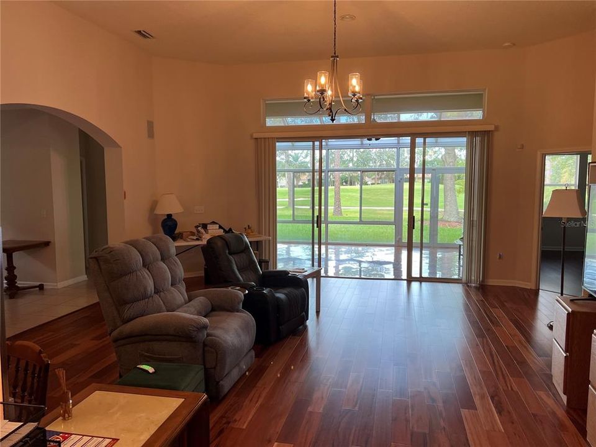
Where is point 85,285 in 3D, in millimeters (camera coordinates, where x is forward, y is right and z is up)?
(6469, -3325, -966)

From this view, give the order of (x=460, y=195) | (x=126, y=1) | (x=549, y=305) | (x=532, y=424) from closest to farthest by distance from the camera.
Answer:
(x=532, y=424), (x=126, y=1), (x=549, y=305), (x=460, y=195)

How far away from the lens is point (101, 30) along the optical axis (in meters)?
5.22

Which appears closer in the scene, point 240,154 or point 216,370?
point 216,370

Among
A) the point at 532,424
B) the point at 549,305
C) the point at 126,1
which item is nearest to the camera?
the point at 532,424

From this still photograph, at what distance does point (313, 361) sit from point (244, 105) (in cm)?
474

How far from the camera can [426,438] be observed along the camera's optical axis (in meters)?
2.57

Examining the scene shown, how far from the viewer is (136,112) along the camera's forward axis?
19.8 ft

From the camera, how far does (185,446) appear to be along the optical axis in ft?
6.66

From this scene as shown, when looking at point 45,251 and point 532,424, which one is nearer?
point 532,424

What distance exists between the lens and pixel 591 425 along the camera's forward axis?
2480mm

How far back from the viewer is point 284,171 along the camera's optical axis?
7094mm

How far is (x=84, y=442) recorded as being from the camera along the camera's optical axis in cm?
161

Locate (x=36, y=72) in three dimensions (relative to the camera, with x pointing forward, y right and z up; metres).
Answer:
(4.24, -2.68, 1.54)

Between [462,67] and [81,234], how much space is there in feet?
21.4

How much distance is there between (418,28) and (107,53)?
158 inches

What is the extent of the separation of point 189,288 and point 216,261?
2.08 meters

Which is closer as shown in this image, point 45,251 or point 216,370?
point 216,370

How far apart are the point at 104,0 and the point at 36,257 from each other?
3.90 m

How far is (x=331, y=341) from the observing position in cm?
416

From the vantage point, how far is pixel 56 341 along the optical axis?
421 cm

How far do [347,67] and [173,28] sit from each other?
8.82 feet

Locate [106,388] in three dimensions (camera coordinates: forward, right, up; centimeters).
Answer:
(207, -96, -83)
